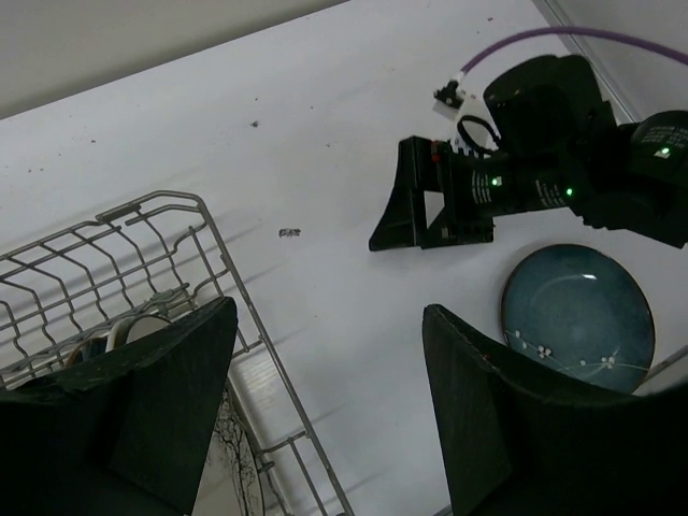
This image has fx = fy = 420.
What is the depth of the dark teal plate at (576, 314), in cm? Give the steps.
Physical size ≈ 21.2 cm
Edge pixels: (507, 282), (654, 342)
Size in the image = √((654 − 507)² + (342 − 282)²) = 159 px
Distance from the camera = focal length × physical size / size in the image = 420 × 21.2 / 159 = 56.0 cm
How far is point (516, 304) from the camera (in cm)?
55.0
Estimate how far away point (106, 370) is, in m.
0.083
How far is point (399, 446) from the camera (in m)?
0.506
